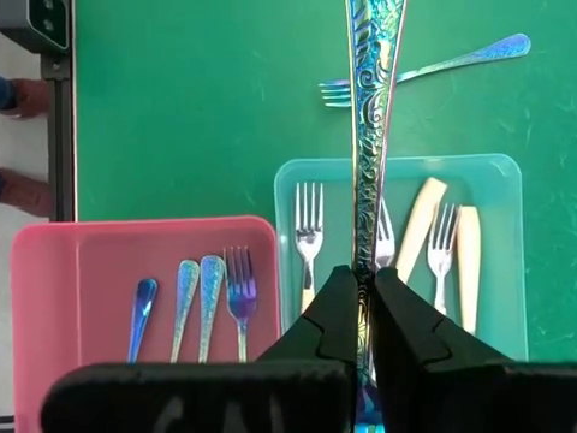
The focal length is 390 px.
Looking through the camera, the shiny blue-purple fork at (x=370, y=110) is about 9.0 cm away.
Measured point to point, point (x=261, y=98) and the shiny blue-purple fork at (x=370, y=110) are 27.9 cm apart.
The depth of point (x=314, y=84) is 35.2 cm.
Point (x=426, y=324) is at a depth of 6.8 cm.
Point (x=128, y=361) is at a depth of 34.9 cm.
